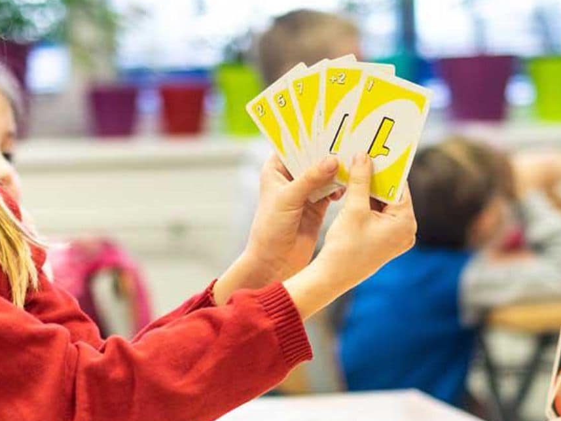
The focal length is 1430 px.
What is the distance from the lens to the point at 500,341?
541 cm

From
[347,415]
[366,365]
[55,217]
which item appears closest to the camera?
[347,415]

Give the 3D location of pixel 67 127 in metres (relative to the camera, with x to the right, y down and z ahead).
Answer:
(-0.80, -0.31, 5.35)

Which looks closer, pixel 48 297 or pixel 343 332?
pixel 48 297

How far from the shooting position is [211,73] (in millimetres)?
5418

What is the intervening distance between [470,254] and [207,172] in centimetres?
134

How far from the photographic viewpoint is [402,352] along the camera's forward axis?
3.78 metres

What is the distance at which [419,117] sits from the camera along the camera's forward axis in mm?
1414

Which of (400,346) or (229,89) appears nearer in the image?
(400,346)

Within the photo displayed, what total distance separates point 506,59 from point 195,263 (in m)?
1.40

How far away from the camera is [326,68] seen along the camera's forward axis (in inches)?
58.5

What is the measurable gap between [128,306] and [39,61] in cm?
199

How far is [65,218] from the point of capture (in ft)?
16.1

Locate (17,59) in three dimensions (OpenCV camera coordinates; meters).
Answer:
(-0.92, -0.53, 4.99)

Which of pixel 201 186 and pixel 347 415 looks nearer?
pixel 347 415

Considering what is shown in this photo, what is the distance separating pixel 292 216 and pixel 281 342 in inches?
8.6

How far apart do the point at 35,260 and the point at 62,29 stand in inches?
143

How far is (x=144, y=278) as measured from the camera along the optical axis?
16.4 feet

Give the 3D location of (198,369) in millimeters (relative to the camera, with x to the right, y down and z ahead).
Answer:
(-76, 146, 1307)

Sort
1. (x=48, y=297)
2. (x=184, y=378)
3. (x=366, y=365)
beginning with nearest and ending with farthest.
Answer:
(x=184, y=378), (x=48, y=297), (x=366, y=365)

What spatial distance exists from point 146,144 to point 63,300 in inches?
140

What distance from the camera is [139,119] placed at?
5301 mm

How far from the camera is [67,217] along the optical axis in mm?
4917
